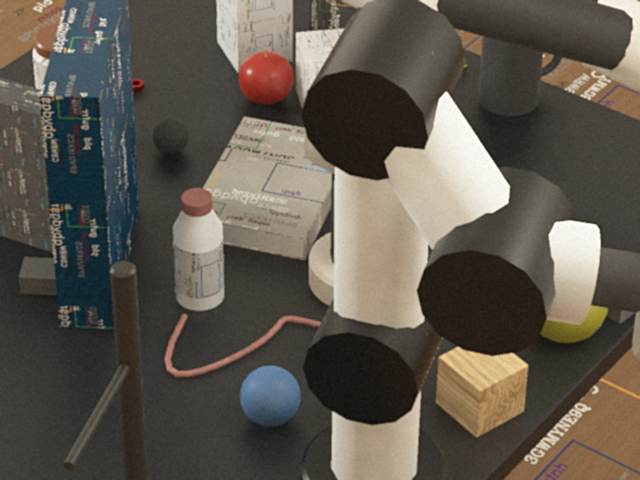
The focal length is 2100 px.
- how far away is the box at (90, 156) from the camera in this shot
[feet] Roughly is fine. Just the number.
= 6
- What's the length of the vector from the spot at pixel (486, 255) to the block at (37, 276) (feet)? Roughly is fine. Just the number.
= 2
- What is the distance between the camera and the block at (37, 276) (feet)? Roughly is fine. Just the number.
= 7
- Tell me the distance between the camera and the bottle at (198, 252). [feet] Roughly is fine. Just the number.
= 7
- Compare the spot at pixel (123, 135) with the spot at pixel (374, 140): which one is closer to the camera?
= spot at pixel (374, 140)
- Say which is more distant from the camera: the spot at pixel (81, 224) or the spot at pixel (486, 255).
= spot at pixel (81, 224)
